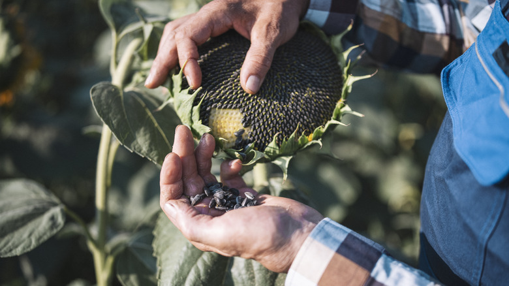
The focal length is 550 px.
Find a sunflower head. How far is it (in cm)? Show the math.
Location: (276, 102)
Opposite edges: (177, 112), (352, 81)
Span in pixels = √((352 − 177)² + (112 − 81)²) = 178 px
Real span ≈ 16.6 cm
Distance = focal length × real span ÷ span in pixels = 550 × 16.6 ÷ 178 = 51.3 cm
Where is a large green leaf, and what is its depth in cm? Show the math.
Location: (136, 119)
Opposite edges: (93, 86), (171, 147)
Span in pixels = √((171 − 93)² + (147 − 86)²) = 99 px
Real span ≈ 9.9 cm
Distance = focal length × real span ÷ span in pixels = 550 × 9.9 ÷ 99 = 55.0 cm
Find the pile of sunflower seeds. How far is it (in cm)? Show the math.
Location: (224, 197)
Opposite edges: (191, 196), (256, 202)
Span in pixels = √((256 − 191)² + (202 − 196)²) = 65 px
Real span ≈ 6.1 cm
Distance = focal length × real span ÷ span in pixels = 550 × 6.1 ÷ 65 = 51.6 cm
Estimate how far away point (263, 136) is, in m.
0.505
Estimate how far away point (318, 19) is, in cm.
60.1
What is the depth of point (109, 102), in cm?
55.2
